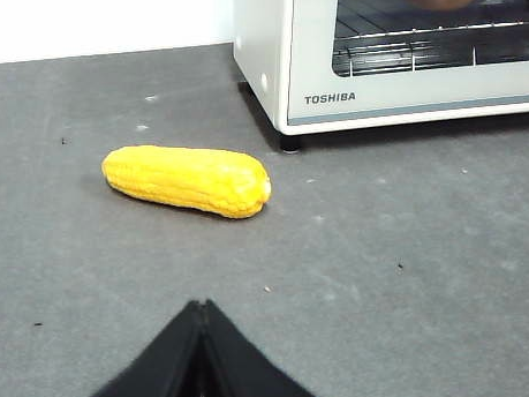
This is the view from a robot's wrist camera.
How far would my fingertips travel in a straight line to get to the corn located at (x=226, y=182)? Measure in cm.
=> 23.3 cm.
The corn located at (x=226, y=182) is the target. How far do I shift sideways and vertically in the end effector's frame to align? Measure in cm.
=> Right: 1.7 cm; down: 3.4 cm.
